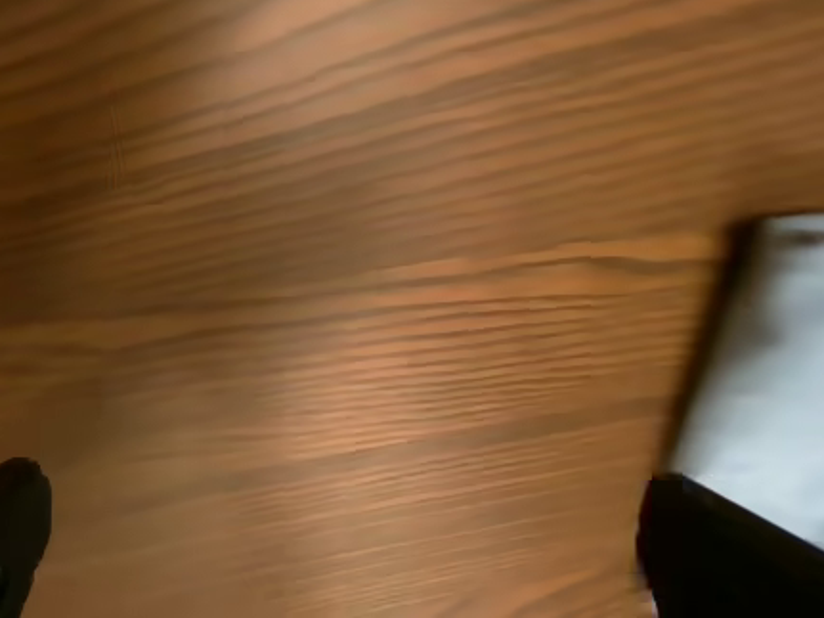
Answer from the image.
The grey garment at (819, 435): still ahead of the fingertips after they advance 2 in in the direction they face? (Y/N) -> Y
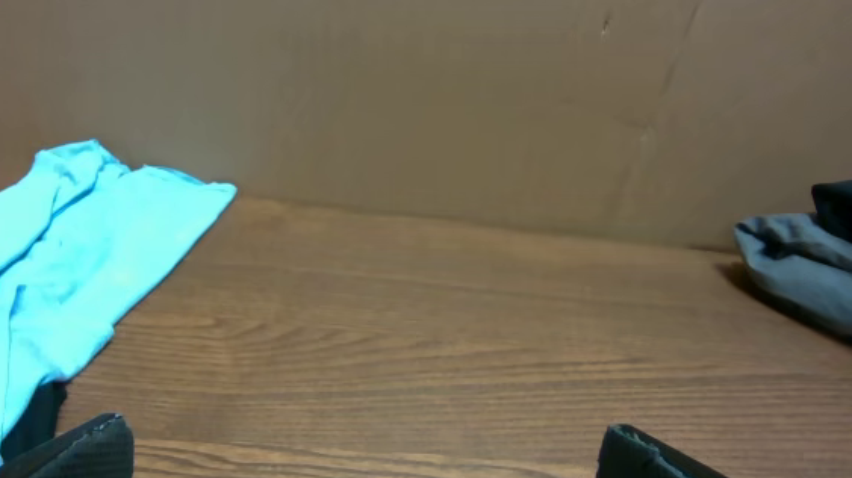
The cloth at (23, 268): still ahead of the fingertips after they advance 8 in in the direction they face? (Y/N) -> Y
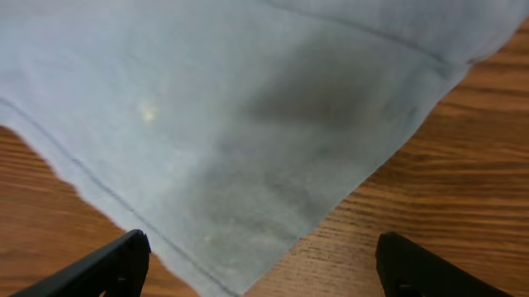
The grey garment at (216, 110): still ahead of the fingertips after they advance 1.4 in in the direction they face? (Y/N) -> Y
